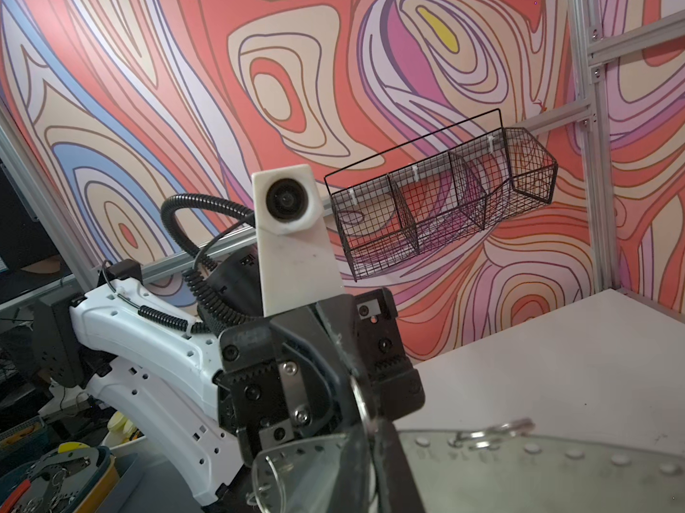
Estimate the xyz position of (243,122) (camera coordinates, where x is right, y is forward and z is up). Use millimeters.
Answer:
(-180, 612, 231)

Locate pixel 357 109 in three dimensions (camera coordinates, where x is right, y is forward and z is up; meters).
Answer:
(0.030, 0.609, 0.261)

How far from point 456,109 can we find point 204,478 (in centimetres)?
67.9

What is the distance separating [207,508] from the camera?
395 millimetres

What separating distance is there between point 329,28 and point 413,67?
164mm

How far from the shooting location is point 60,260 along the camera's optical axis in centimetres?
74.2

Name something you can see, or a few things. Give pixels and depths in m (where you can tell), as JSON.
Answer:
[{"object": "frame rail", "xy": [0, 120], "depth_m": 0.587}, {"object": "keyring", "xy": [517, 428]}]

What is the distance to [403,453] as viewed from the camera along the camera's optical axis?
0.257ft

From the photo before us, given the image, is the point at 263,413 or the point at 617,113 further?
the point at 617,113

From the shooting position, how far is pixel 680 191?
1.654 ft

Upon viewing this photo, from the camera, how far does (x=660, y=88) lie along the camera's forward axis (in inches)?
19.30

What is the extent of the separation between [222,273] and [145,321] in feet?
0.47

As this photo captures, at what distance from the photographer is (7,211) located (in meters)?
0.69

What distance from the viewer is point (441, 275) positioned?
70.9 cm

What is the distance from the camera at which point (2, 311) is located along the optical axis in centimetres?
72.1

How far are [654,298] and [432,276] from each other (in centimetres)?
45.1

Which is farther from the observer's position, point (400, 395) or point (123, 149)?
point (123, 149)

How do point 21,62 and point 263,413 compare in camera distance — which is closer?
point 263,413
